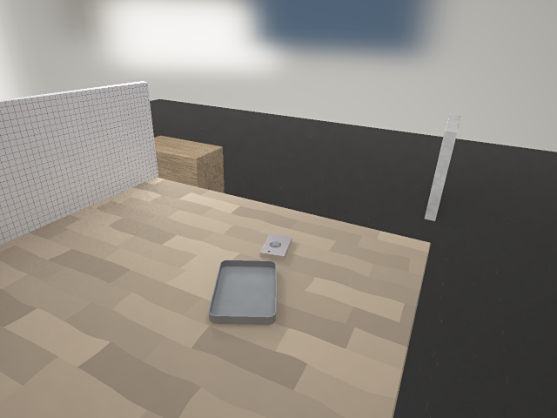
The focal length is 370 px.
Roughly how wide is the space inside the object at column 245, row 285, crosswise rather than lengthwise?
11 centimeters.
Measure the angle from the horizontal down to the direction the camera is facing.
26°.
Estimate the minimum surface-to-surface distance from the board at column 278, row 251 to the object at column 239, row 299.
3 centimeters.
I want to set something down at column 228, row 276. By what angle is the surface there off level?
0°.
